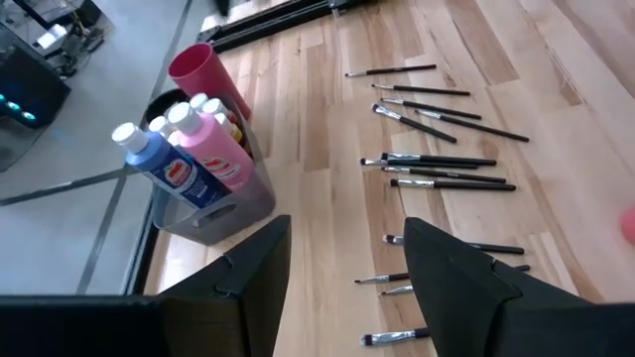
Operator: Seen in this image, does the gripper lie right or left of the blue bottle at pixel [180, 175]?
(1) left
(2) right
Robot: 2
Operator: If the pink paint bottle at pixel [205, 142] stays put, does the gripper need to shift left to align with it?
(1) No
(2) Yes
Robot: 2
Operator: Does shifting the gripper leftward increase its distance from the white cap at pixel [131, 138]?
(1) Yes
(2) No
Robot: 2
